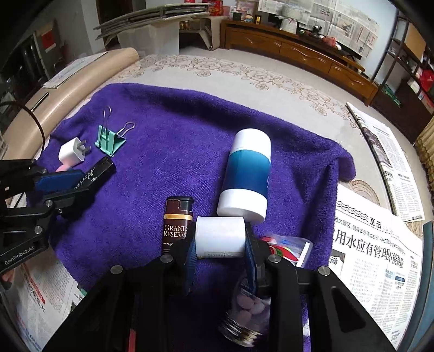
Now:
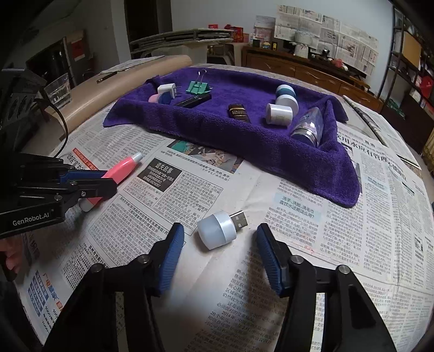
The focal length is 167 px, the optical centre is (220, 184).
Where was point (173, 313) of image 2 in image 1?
out of view
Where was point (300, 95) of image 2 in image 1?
[281, 139]
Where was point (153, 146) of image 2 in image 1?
[67, 282]
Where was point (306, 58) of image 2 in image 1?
[295, 33]
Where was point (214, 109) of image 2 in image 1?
[119, 207]
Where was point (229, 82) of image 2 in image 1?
[162, 108]
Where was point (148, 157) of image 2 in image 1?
[68, 297]
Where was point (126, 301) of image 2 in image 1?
on the gripper
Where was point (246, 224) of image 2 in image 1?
out of view
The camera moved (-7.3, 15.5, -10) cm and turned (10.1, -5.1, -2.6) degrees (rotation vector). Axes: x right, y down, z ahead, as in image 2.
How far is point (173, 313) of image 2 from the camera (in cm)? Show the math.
Same point in image 1: out of view, so can't triangulate
Depth by eye ≈ 8.7 cm
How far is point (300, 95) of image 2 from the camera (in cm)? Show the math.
Same point in image 1: (281, 139)
Lens distortion: too large to triangulate
Depth by eye ≈ 25.7 cm
